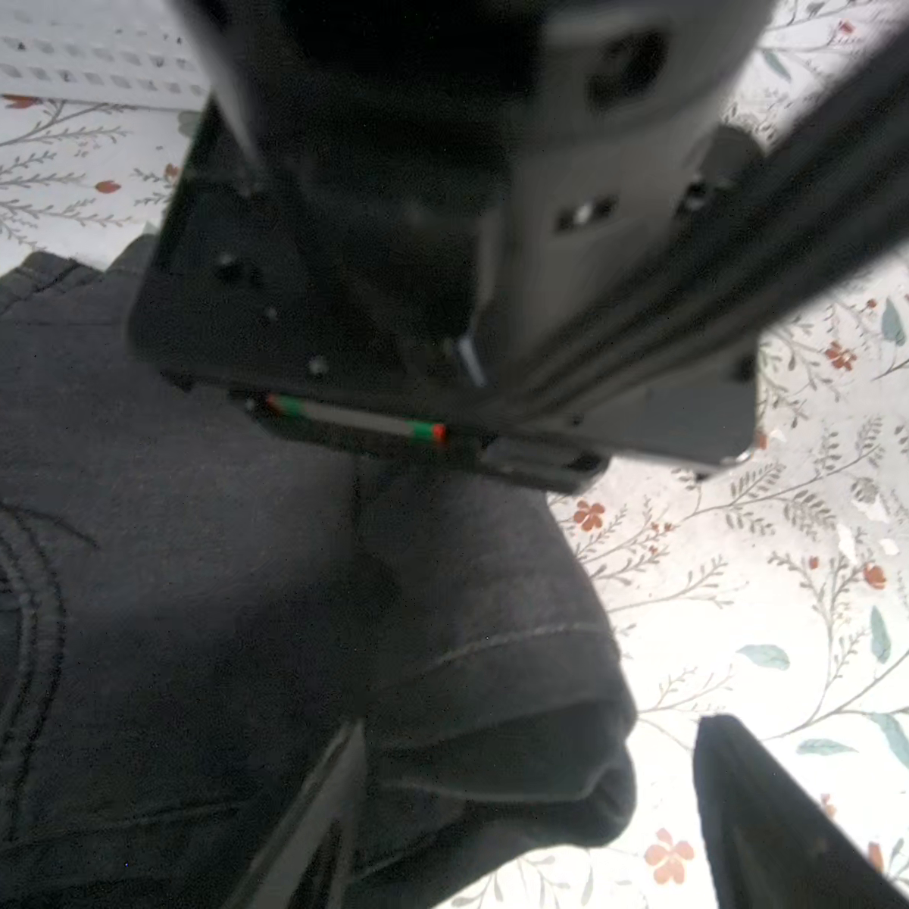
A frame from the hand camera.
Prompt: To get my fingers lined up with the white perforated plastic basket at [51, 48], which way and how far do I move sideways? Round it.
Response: That's 0.21m to the left.

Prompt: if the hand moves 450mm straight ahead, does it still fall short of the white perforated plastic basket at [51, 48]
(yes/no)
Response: No

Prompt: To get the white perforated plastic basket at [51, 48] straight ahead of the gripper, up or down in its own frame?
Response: It's up in the gripper's frame.

